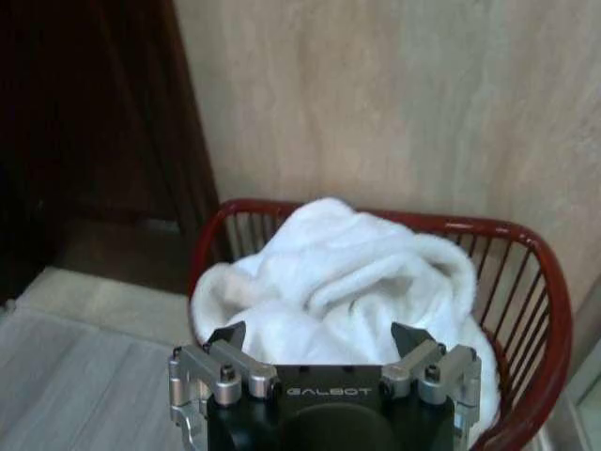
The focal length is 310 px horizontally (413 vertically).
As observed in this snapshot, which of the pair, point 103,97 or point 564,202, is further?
point 103,97

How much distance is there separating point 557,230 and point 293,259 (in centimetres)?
30.2

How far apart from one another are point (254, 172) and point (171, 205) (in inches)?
13.12

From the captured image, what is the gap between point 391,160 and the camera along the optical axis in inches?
14.02

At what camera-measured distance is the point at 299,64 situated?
12.92 inches

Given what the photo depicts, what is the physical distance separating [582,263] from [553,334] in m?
0.14

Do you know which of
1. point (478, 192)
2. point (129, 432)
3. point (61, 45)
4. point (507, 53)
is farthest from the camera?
point (129, 432)

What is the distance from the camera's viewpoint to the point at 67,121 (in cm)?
62.6

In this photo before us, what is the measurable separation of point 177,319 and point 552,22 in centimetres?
83.6

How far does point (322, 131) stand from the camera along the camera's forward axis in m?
0.36

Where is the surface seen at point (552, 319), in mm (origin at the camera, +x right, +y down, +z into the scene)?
(235, 63, 283)

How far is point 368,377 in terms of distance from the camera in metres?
0.14

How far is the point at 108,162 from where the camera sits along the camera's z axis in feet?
2.15

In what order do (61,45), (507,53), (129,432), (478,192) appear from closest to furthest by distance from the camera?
(507,53) < (478,192) < (61,45) < (129,432)

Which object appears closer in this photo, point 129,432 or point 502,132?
point 502,132

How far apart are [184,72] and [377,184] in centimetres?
25.0

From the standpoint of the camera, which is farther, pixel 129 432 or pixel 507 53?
pixel 129 432

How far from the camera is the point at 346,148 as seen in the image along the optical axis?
1.193 ft

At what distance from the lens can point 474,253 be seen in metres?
0.38

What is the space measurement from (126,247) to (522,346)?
846 millimetres

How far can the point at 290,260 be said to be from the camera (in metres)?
0.34

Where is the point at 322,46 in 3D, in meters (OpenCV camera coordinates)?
(0.021, -0.142, 0.313)

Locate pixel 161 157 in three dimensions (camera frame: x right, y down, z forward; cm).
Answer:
(-28.1, -10.9, 60.4)
